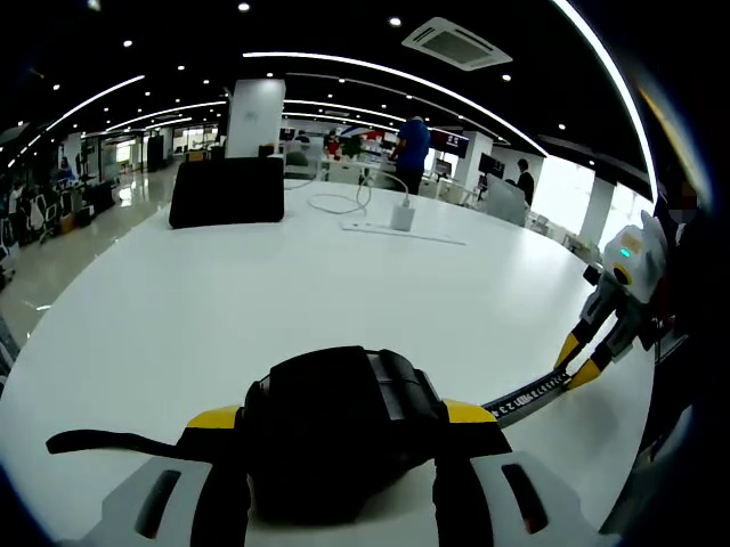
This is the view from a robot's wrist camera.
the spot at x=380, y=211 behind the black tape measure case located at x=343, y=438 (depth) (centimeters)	56
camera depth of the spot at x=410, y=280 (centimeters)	32
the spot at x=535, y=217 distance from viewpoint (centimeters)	389
